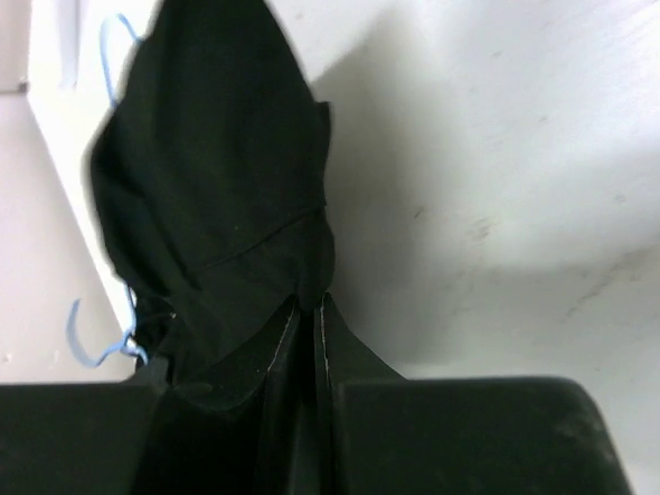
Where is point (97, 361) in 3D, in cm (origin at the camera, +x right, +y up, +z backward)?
(-42.7, -20.9, -80.5)

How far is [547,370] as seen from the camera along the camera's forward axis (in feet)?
0.598

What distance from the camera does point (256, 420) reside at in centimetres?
4.9

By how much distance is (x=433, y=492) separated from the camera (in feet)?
0.094

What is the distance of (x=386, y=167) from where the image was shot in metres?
0.211

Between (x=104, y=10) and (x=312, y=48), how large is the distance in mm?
271

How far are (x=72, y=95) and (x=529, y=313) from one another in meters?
0.558

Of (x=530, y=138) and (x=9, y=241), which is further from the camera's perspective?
(x=9, y=241)

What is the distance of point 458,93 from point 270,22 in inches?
3.13

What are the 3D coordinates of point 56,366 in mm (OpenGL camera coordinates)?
(-483, -210, -770)

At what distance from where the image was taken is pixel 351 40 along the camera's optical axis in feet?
0.660

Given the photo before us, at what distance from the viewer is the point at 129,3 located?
1.132 feet

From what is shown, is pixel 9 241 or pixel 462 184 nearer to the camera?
pixel 462 184

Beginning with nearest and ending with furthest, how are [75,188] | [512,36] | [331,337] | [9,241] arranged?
1. [331,337]
2. [512,36]
3. [75,188]
4. [9,241]

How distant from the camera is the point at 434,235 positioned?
0.665ft

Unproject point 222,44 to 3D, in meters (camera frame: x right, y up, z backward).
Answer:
(-0.044, 0.083, -0.180)

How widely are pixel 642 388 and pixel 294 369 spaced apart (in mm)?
136

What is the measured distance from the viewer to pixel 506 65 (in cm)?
15.6

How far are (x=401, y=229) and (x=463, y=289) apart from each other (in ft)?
0.135

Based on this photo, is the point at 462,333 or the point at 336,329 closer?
the point at 336,329

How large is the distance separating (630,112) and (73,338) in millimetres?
885

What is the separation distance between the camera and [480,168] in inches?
6.92

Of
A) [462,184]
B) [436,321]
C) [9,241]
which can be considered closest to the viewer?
[462,184]
